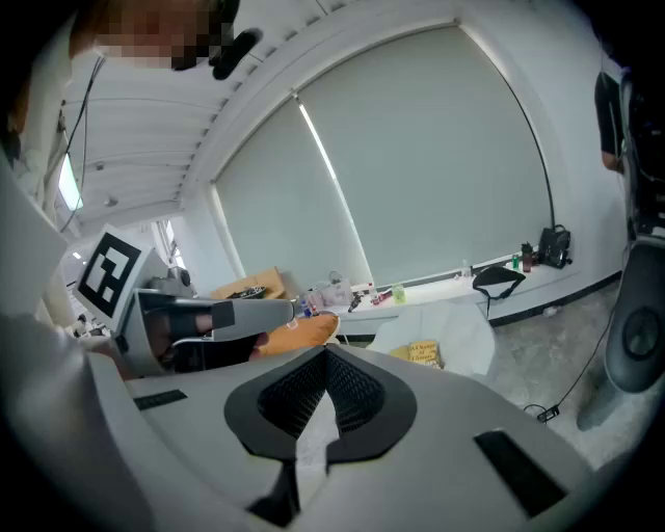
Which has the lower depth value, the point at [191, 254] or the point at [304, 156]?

The point at [304, 156]

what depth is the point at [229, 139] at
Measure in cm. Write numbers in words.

One hundred twenty-two centimetres

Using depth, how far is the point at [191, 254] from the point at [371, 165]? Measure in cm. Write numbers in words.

Three hundred six centimetres

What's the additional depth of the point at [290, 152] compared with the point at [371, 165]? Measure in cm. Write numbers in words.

Eighteen centimetres

